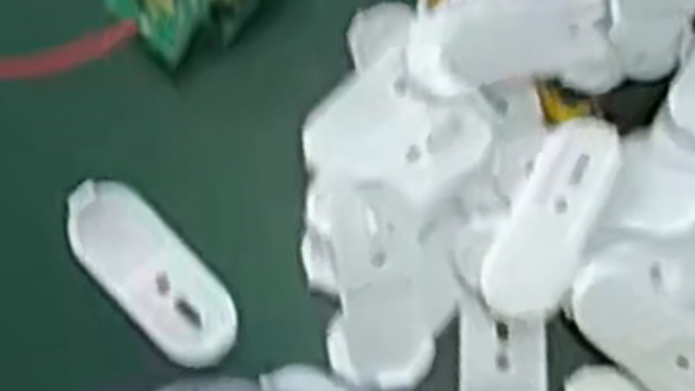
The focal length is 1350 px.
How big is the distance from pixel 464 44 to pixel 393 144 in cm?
2.9

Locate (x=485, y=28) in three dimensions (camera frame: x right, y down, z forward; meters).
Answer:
(0.032, -0.039, 0.312)

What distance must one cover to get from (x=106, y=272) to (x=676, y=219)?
0.13 metres

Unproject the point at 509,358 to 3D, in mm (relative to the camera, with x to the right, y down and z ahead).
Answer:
(38, 38, 316)

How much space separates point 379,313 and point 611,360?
0.05 meters

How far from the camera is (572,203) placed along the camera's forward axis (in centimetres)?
31.1

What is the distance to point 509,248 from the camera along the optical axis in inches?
12.29

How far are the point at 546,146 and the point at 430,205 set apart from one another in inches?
1.19

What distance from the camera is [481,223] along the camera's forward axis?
31.5 centimetres

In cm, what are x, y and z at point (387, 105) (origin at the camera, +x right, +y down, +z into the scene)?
(1.0, -2.2, 32.3)

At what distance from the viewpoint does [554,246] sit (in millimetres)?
310

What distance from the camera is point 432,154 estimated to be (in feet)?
1.05

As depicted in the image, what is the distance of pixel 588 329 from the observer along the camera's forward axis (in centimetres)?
30.7

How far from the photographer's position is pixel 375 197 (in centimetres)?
31.3

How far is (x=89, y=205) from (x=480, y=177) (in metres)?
0.09

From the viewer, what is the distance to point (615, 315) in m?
0.31

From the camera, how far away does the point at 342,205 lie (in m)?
0.32
